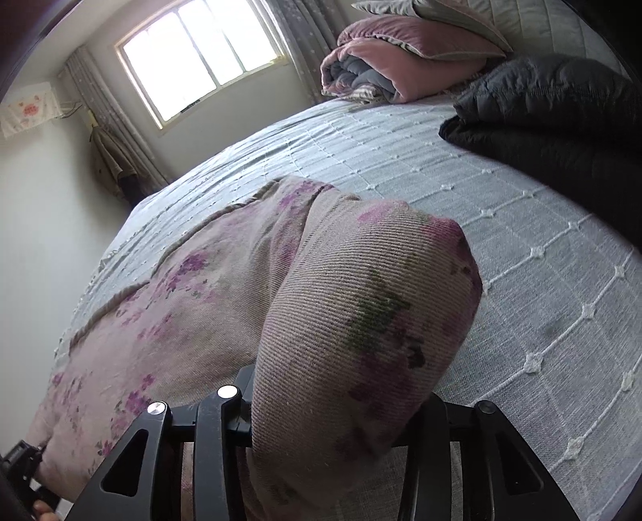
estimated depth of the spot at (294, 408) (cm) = 6.1
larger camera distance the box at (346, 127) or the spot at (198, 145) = Not in view.
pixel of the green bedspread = Green bedspread not found.
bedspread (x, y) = (521, 249)
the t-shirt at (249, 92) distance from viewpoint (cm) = Not in the image.
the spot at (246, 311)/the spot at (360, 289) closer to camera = spot at (360, 289)
